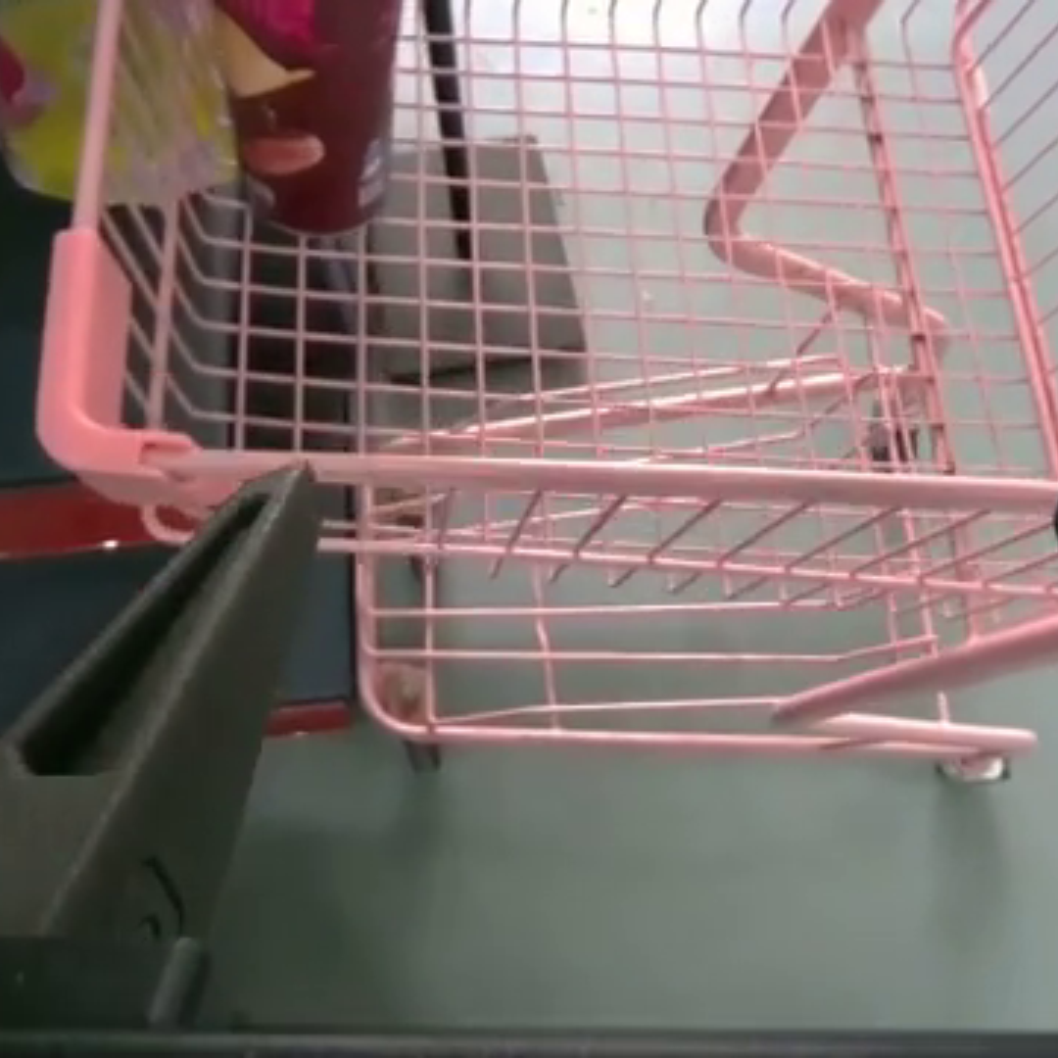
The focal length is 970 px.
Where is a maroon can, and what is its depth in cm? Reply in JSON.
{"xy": [304, 48], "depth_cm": 33.1}
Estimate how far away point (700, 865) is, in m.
0.911
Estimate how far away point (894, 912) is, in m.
0.909
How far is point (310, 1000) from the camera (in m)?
0.850
